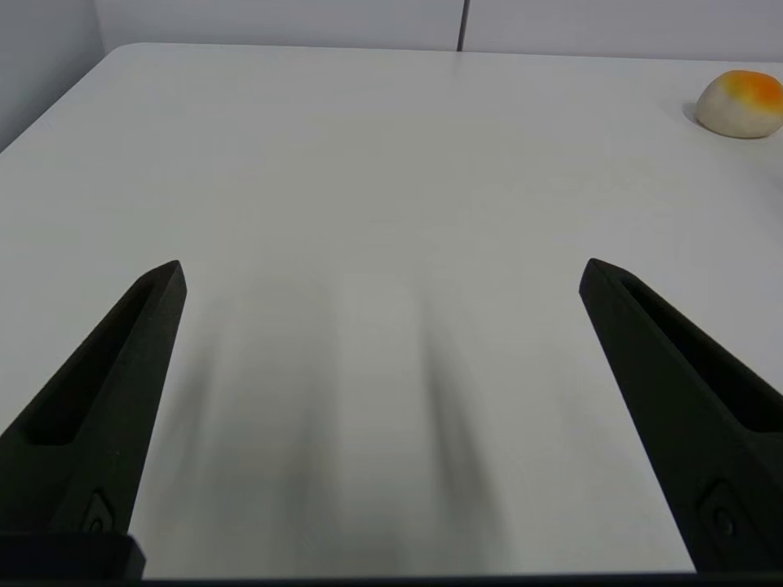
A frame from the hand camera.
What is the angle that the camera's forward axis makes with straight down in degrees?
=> 49
